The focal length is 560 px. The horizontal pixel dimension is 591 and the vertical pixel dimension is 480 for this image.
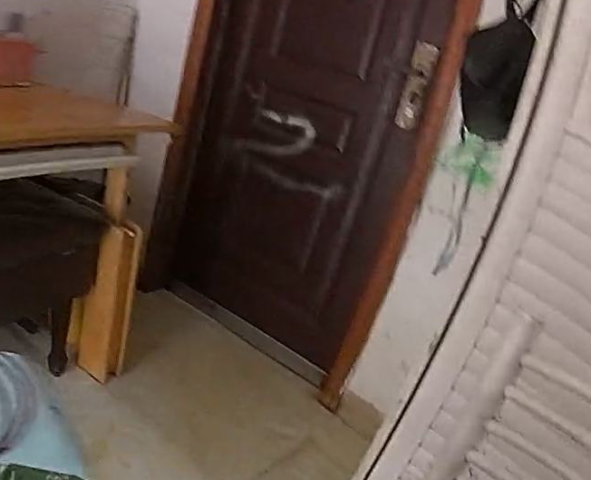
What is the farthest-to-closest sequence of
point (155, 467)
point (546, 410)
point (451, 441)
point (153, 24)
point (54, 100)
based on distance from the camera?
point (153, 24) > point (54, 100) > point (155, 467) > point (451, 441) > point (546, 410)

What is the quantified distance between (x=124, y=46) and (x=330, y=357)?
1.32m

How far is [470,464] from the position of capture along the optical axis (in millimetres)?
474

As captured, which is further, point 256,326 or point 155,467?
point 256,326

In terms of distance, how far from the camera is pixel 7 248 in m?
1.07

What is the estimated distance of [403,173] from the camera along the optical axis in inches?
62.42

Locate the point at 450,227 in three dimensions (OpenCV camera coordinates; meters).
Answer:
(0.420, -0.052, 1.475)

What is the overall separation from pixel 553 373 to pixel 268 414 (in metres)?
1.25

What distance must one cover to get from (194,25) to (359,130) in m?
0.66

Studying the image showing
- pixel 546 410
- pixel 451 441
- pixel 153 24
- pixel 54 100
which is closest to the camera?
pixel 546 410

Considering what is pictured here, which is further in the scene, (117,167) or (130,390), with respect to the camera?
(130,390)

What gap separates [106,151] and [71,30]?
2.486ft

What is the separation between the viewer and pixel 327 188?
5.646 ft

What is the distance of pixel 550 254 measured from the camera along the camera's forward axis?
78.5cm

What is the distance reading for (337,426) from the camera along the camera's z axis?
163.8cm

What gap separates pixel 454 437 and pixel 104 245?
1.08m

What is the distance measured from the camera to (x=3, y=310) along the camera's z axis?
43.51 inches

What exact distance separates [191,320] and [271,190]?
1.785ft

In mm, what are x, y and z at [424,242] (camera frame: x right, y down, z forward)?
(357, -7, 1524)

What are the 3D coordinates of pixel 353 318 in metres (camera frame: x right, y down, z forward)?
(0.179, 0.234, 1.722)

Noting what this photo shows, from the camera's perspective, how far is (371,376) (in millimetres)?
1662

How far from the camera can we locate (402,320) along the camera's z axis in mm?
1588

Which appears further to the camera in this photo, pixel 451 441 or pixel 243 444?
pixel 243 444
